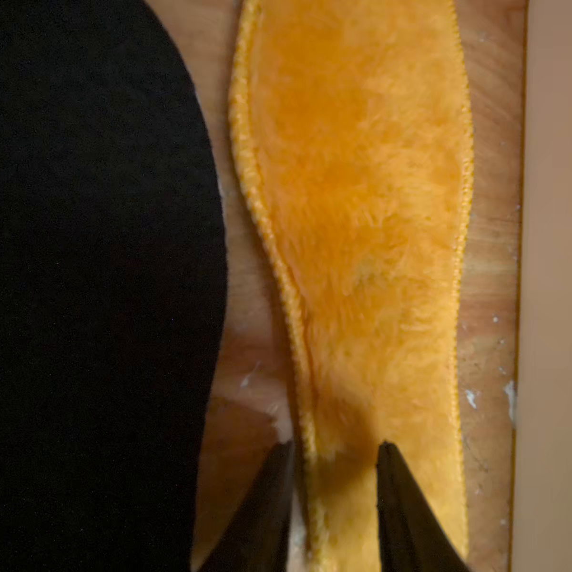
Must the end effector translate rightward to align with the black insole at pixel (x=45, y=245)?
no
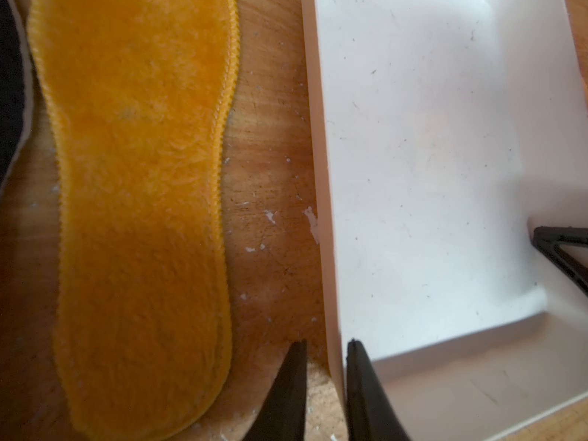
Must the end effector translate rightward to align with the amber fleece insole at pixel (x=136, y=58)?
no
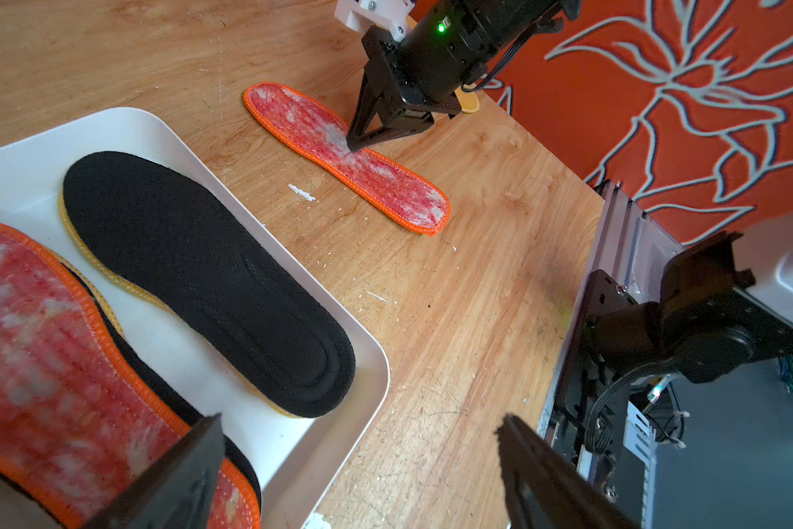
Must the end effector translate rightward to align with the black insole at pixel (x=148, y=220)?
no
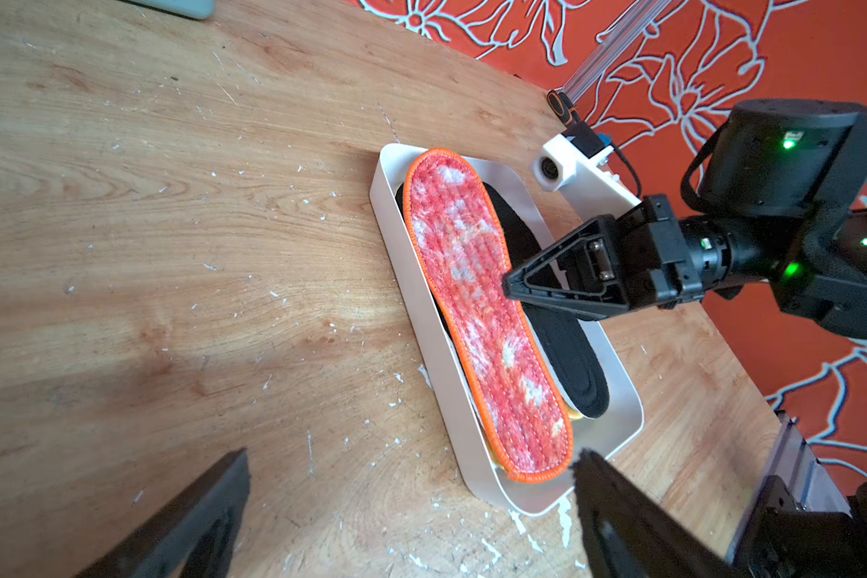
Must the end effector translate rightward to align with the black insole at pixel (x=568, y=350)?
yes
